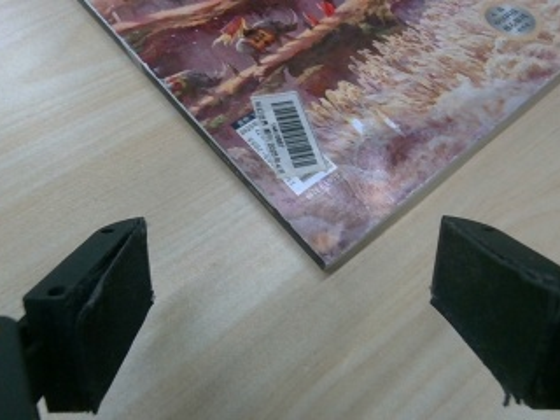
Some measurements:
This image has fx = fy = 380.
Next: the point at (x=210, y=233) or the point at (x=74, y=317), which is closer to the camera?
the point at (x=74, y=317)
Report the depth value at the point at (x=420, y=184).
approx. 5.6 inches
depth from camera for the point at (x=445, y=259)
approx. 3.5 inches
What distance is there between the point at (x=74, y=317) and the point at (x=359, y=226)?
approx. 3.7 inches
